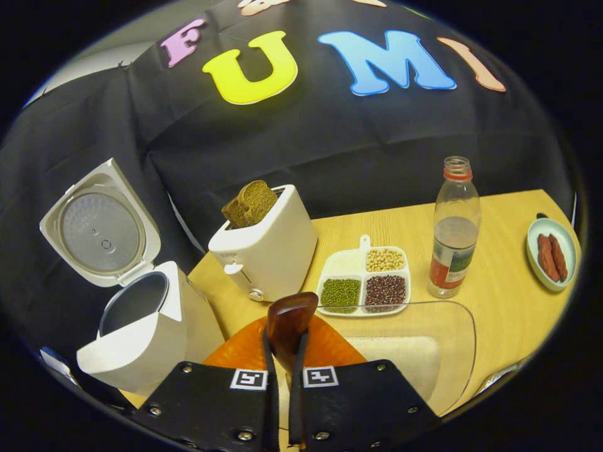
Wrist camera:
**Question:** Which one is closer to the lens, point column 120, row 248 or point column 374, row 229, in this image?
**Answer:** point column 120, row 248

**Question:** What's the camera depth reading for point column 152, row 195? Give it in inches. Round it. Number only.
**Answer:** 27

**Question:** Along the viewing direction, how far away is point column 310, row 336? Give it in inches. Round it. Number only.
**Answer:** 4

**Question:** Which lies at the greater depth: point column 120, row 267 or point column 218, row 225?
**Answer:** point column 218, row 225

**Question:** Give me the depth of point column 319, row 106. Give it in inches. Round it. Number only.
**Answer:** 19

